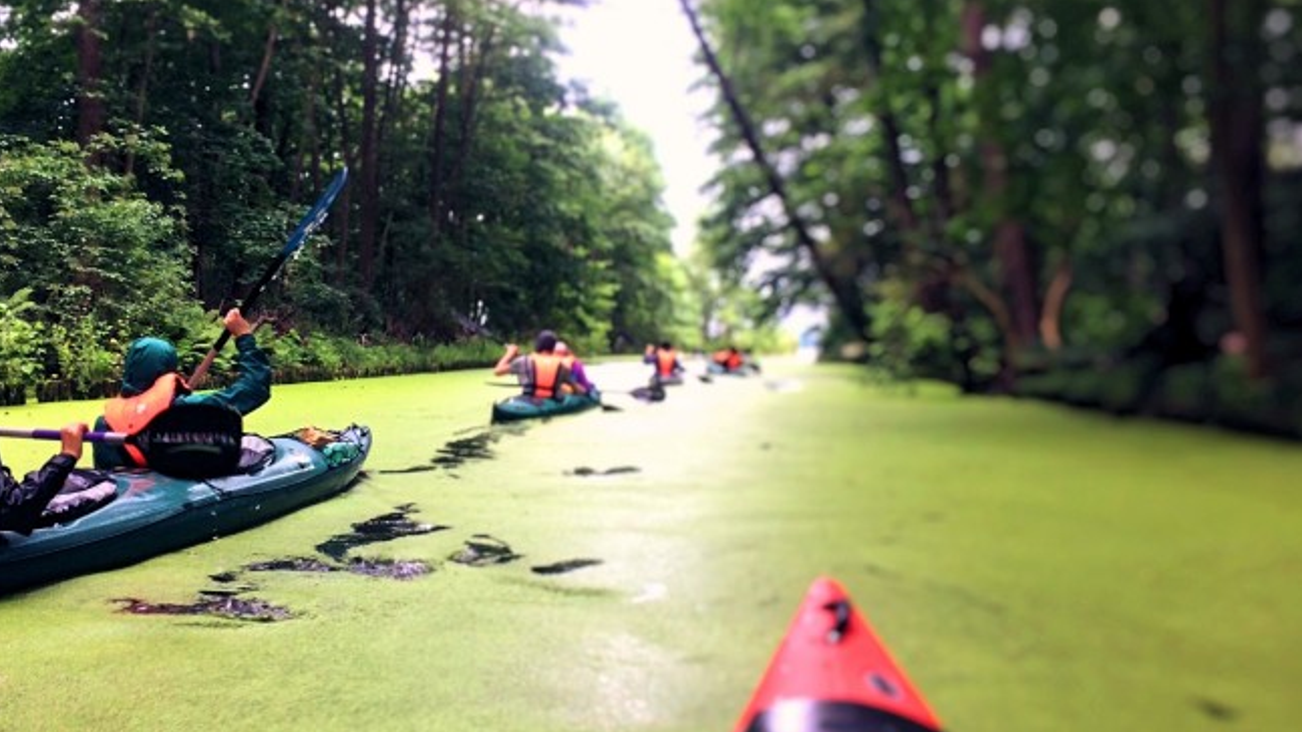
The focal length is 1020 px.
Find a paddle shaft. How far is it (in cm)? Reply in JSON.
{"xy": [274, 268], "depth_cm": 493.9}
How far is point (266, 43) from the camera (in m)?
5.209
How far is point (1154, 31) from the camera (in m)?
1.728
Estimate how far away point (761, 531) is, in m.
2.704
